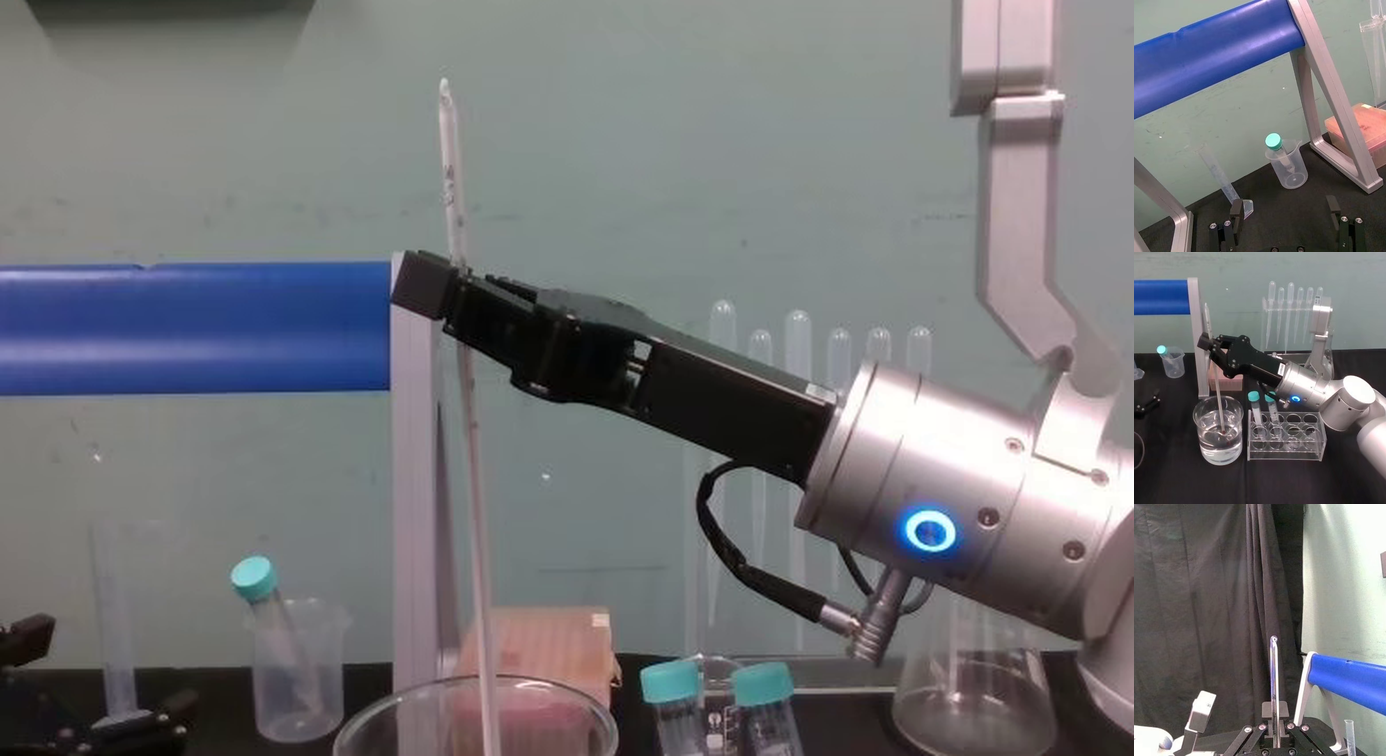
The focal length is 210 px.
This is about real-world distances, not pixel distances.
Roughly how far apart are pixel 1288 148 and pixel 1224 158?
16.86 inches

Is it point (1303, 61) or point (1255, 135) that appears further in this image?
point (1255, 135)

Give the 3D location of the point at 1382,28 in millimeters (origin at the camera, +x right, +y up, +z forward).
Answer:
(161, 129, 260)

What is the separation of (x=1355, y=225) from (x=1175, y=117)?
62.1 cm

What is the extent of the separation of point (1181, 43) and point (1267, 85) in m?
0.432

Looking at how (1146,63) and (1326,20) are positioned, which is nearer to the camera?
(1146,63)

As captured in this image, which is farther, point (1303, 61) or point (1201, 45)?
point (1303, 61)

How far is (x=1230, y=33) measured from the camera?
0.811ft

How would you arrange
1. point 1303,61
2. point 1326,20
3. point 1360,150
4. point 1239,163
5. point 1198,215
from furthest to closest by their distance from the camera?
point 1239,163
point 1326,20
point 1198,215
point 1303,61
point 1360,150

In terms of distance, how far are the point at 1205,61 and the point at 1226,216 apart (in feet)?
0.874

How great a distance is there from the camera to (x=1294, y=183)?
1.119 ft

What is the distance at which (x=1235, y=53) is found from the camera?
0.819ft

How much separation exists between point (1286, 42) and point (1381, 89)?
16.6 centimetres

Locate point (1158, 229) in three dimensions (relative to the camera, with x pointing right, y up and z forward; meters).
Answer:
(-0.199, -0.202, 0.422)

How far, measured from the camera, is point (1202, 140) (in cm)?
69.1

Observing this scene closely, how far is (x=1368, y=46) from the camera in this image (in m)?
0.280

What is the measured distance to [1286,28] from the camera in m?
0.247

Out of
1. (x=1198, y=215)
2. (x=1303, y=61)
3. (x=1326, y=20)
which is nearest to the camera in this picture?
(x=1303, y=61)

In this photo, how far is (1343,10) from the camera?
2.048ft

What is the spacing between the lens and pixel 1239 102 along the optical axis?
66.4cm

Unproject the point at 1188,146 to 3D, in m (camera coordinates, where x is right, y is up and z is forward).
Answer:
(-0.230, -0.067, 0.693)

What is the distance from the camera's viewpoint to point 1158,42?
0.245 metres

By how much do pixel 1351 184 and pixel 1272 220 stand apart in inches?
5.06
